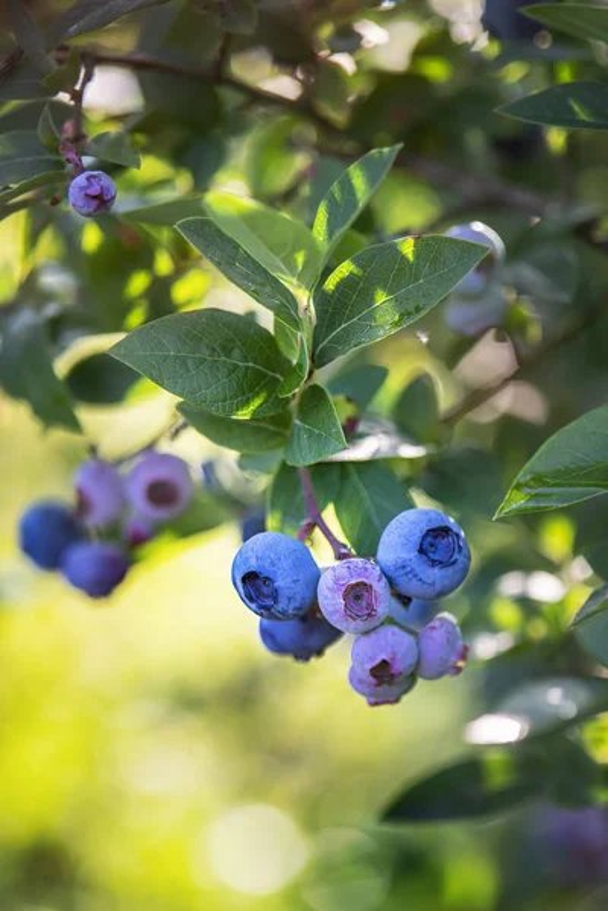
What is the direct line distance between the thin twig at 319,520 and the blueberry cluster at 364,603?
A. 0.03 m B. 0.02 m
B
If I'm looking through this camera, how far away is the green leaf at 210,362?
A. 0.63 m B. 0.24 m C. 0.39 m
B
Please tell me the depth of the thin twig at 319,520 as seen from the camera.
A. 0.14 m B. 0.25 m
B
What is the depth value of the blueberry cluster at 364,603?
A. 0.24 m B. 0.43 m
A
